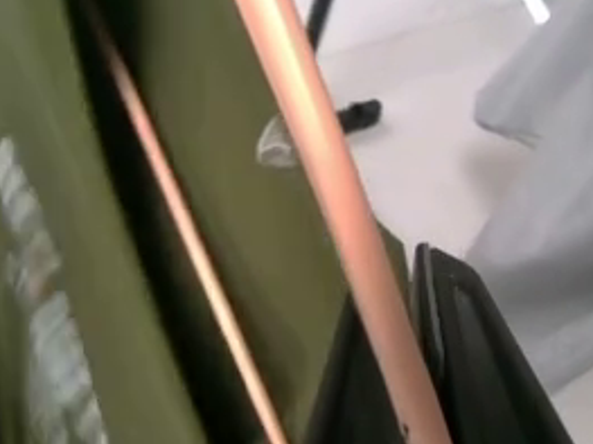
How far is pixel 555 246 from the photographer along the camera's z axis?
52.3cm

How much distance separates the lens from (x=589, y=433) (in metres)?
1.172

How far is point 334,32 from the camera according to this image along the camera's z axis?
4.700 feet

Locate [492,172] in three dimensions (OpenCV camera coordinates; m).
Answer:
(0.375, -0.093, 1.367)

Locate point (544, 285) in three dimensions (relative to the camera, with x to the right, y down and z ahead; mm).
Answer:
(197, 50, 559)

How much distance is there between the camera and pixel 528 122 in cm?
87.4

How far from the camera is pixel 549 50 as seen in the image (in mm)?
850

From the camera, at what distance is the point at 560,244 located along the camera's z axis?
52.0 centimetres

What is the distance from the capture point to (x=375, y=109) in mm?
1336

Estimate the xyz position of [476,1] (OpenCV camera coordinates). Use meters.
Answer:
(0.380, -0.457, 1.531)

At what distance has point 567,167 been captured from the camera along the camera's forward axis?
24.20 inches

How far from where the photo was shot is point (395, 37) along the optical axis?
1456 millimetres
